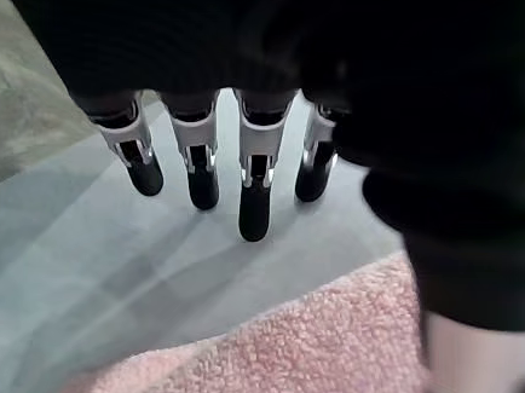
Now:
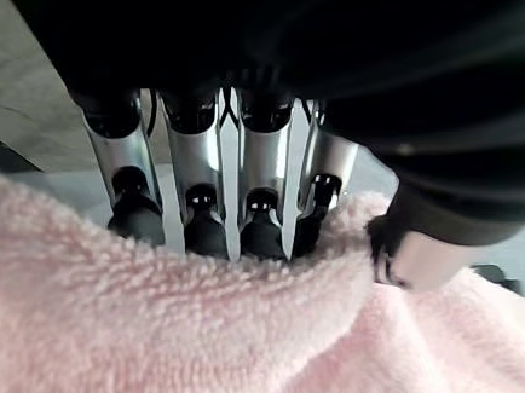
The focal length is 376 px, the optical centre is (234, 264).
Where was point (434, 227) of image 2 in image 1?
on the gripper
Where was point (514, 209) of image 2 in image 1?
on the gripper
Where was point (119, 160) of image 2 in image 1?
moved
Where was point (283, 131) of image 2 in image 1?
moved
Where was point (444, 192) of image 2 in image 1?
on the gripper
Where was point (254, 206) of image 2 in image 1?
moved
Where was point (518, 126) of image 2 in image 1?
on the gripper
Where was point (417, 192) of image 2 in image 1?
on the gripper
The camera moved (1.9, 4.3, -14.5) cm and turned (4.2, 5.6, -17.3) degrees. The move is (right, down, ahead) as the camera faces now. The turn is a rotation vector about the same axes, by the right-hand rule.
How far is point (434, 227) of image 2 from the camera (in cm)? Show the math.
Match in image 1: it moves with the camera, so can't triangulate
Estimated depth: about 8.3 cm
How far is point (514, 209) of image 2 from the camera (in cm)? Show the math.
Match in image 1: it moves with the camera, so can't triangulate
Estimated depth: about 6.7 cm
